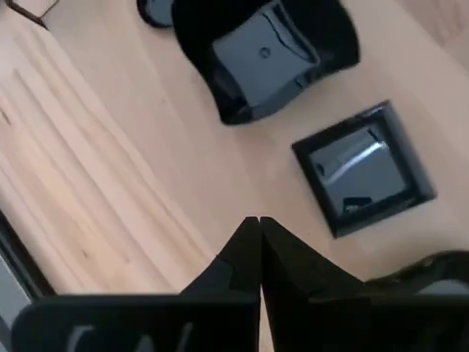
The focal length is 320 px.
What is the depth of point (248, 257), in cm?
7.5
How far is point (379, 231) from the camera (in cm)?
19.8
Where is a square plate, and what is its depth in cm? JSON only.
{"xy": [359, 160], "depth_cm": 18.5}
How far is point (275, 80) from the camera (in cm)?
17.7
